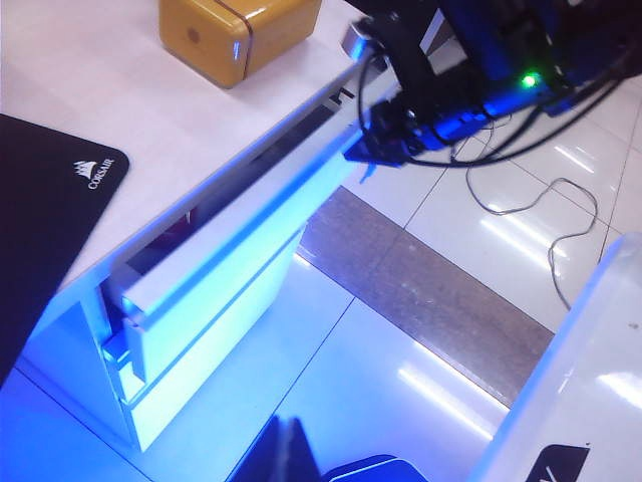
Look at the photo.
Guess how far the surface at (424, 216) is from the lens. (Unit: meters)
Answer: 1.489 m
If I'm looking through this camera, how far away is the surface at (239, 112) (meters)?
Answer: 0.395 m
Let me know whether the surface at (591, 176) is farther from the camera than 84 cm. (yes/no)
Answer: Yes
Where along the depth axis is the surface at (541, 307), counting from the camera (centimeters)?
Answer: 141.5 cm
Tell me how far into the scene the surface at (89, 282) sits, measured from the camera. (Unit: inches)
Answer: 11.6 in
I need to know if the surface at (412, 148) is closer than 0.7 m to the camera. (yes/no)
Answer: Yes
